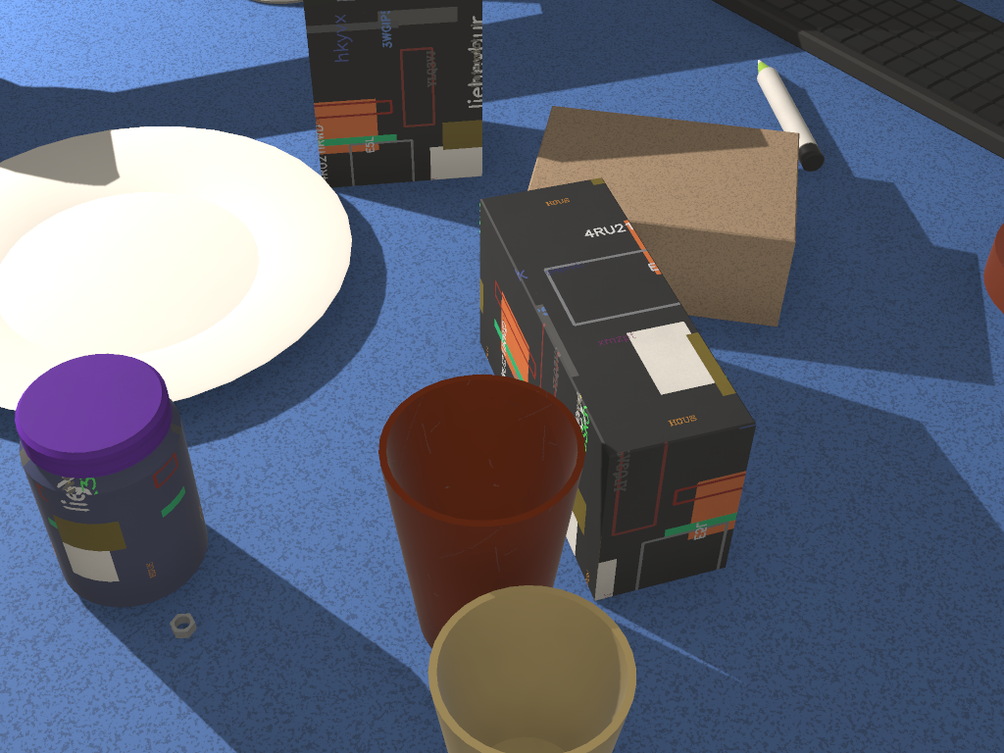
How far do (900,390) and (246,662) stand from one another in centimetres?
36.5

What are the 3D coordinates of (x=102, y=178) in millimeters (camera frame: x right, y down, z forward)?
(-248, -122, 798)

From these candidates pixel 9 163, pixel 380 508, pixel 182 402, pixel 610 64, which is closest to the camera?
pixel 380 508

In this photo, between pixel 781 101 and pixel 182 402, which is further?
pixel 781 101

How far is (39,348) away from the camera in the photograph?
2.273 feet

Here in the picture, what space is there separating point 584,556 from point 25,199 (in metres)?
0.424

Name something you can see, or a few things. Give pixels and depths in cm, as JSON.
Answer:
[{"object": "box", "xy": [618, 381], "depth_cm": 54.6}, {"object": "cup", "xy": [479, 476], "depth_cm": 55.9}]

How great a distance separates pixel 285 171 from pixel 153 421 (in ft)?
1.020

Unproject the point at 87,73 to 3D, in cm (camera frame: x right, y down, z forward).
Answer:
(-29.0, -21.3, 90.2)

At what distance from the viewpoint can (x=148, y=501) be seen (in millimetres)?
534

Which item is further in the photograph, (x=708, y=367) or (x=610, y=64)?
(x=610, y=64)

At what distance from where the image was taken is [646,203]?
27.47 inches

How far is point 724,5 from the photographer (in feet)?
3.204

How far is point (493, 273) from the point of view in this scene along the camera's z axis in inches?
25.29

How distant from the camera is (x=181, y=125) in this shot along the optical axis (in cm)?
85.7

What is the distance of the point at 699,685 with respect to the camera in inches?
21.76

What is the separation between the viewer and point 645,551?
0.569 meters

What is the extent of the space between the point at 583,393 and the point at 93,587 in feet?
0.756
